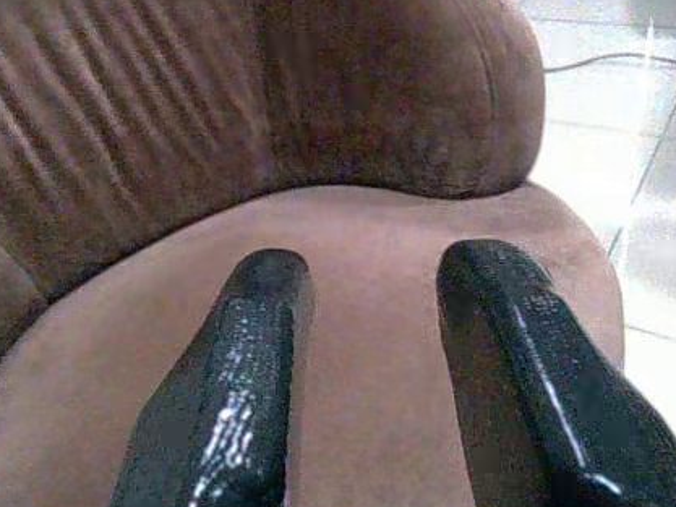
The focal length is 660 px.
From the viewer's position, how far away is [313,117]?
766mm

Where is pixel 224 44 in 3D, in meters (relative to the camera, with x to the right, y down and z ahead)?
(-0.130, -0.239, 0.736)

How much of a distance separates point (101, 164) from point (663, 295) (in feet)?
2.852

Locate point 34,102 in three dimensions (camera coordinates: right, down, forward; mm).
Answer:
(-319, -158, 673)

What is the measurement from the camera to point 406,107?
2.350 feet

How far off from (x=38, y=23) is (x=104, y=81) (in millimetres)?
88

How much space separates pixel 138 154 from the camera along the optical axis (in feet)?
2.409

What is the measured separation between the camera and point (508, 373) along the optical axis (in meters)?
0.070

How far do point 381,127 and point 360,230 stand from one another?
0.125 meters

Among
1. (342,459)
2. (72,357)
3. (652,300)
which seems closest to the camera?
(342,459)

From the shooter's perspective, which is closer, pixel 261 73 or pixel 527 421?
pixel 527 421

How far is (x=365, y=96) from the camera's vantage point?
0.731 metres

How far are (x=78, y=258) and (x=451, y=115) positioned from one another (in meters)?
0.444

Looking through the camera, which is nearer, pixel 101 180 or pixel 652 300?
pixel 101 180

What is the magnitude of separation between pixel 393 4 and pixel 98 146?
1.165ft

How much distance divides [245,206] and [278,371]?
75.2 centimetres

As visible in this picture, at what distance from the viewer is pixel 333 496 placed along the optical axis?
0.492 meters

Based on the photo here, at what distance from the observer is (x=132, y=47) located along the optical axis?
0.710 meters

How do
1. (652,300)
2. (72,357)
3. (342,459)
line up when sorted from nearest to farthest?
(342,459) → (72,357) → (652,300)

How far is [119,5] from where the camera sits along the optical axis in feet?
2.301

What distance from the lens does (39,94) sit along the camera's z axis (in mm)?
675

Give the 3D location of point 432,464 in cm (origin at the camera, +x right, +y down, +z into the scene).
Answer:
(7.0, 15.8, 50.4)

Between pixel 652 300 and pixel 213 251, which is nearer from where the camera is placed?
pixel 213 251
